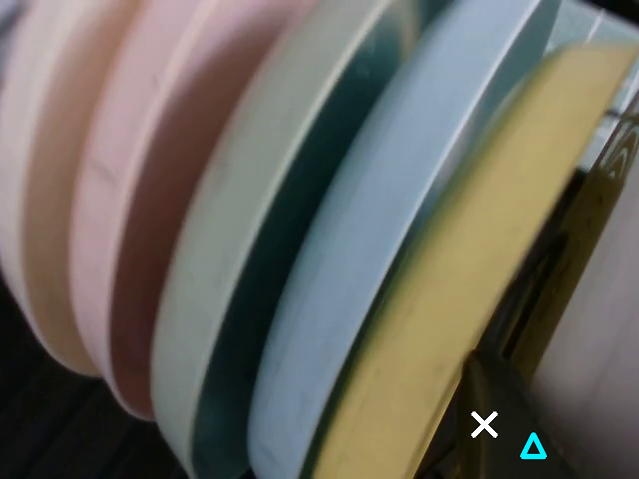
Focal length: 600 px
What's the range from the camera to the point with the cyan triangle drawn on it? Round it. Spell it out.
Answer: eight centimetres
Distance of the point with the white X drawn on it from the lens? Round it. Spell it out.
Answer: nine centimetres
